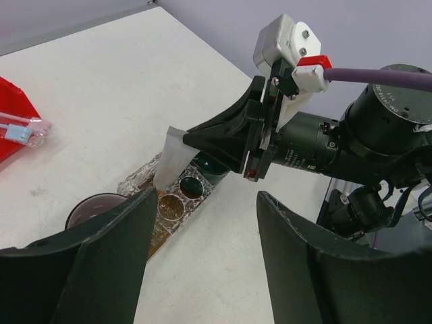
Query: Judge whether the white toothpaste tube @ 172,156 lies more than 550 millimeters away from the camera. Format: JSON
Result: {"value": false}
Query: When you look at this picture and think about how far things are from the camera, which would you say is nearer, the spot at 289,128 or the spot at 118,47? Format: JSON
Result: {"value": "spot at 289,128"}
Query: Need to know the nearer one: the spot at 253,153 or the spot at 205,310. Format: JSON
Result: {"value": "spot at 253,153"}
Query: quick q: the spot at 129,113 under 850 millimeters from the cam? Format: JSON
Result: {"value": true}
Query: From where this photo was taken, how far away is the spot at 309,254 in mm? Format: JSON
Result: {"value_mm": 65}
